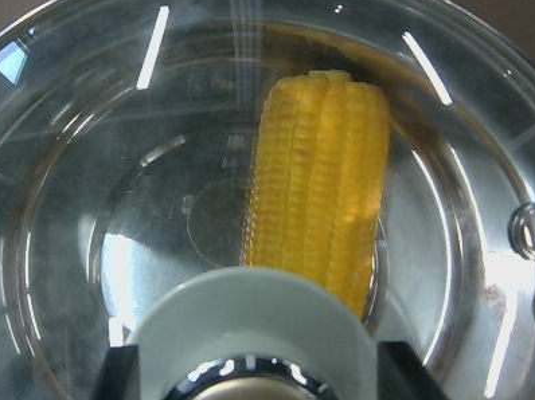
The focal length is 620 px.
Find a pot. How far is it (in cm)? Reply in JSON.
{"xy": [67, 183], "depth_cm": 26.3}
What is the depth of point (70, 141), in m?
0.246
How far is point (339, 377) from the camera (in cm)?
15.0
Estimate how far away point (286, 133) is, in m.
0.228
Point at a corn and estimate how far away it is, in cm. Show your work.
Location: (321, 153)
Edges: (252, 181), (380, 198)
Apparent span = √((380 - 252)² + (198 - 181)²) = 129 px
Physical span ≈ 4.9 cm
Depth = focal length · physical span / apparent span = 620 · 4.9 / 129 = 23.6 cm
